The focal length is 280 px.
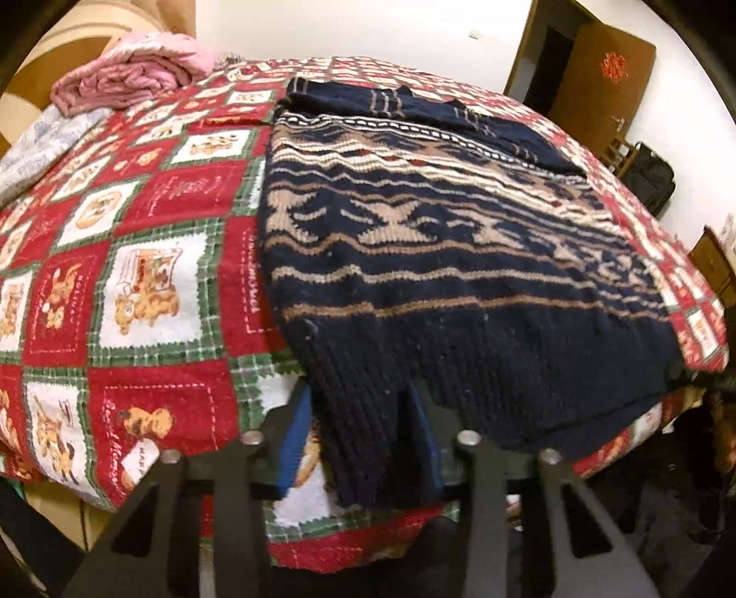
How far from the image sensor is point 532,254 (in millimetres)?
158

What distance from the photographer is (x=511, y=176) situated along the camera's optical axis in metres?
0.246

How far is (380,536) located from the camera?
3.89 inches

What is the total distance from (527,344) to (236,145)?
0.283 metres

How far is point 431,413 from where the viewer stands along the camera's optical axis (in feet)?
0.288

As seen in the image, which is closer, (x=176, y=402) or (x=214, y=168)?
(x=176, y=402)

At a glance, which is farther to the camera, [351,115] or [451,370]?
[351,115]

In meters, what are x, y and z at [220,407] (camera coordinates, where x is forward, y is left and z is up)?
(0.105, 0.061, -0.041)

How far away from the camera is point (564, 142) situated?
22.73 inches

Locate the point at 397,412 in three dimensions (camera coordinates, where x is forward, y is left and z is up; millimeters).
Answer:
(104, -14, -39)

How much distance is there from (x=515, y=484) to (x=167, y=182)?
274mm

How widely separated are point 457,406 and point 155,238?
19.2 centimetres

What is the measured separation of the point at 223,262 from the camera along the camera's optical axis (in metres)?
0.132

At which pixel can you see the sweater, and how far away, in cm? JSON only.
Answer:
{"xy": [437, 258], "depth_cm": 14.1}

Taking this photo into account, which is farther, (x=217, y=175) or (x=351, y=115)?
(x=351, y=115)

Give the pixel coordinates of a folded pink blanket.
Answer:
[133,78]

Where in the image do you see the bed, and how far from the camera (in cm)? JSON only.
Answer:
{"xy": [152, 276], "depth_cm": 12.2}

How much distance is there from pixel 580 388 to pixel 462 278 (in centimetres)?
9.9

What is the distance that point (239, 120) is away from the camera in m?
0.246

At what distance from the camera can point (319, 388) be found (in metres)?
0.105
